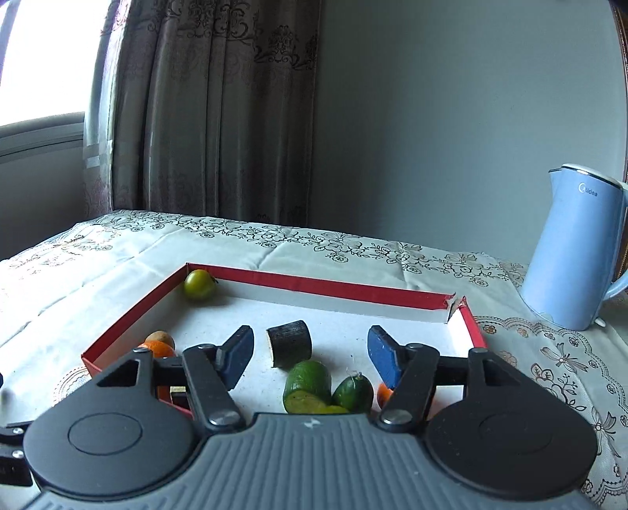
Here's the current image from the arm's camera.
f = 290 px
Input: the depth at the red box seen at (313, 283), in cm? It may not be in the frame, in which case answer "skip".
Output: 31.7 cm
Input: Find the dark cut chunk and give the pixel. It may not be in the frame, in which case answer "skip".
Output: (289, 343)
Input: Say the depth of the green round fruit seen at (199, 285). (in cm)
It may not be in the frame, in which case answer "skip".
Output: 30.3 cm
